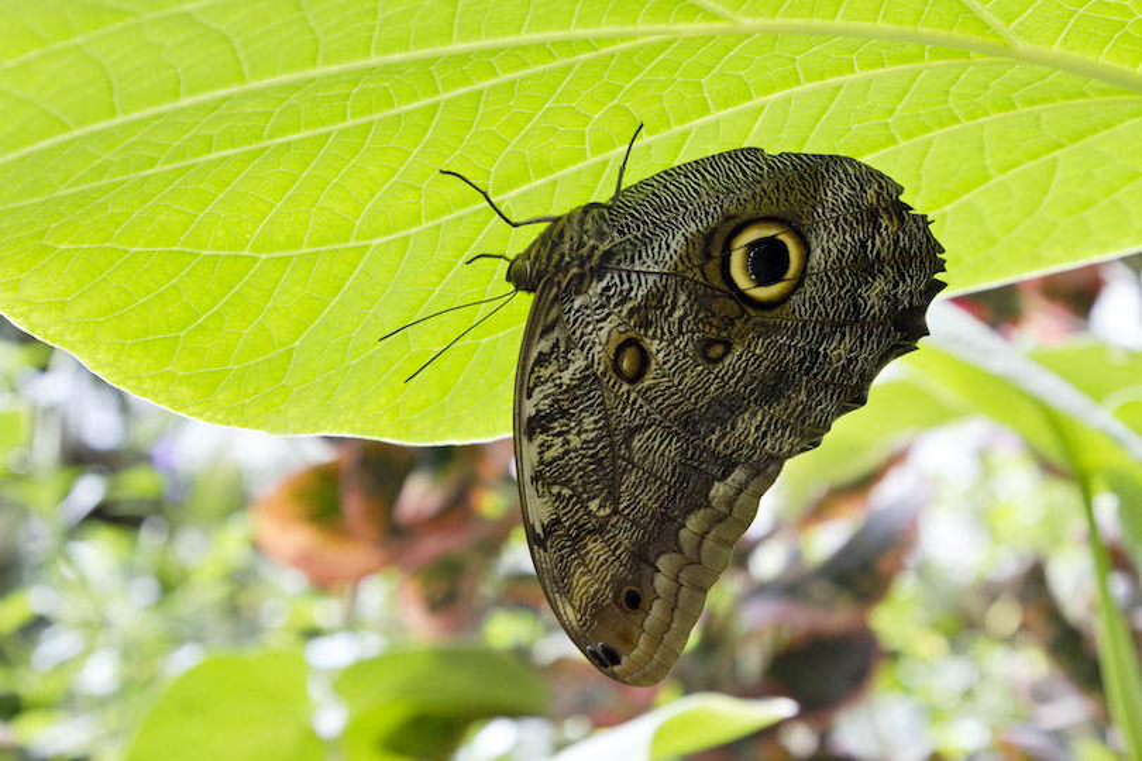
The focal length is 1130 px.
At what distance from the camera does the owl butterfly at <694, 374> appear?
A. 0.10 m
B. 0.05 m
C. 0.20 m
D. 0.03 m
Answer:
C. 0.20 m
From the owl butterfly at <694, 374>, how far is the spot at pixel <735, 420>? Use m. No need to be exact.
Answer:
0.01 m
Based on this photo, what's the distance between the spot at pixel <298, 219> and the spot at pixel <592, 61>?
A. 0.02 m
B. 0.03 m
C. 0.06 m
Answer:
C. 0.06 m
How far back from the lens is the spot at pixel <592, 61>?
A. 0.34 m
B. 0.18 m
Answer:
B. 0.18 m
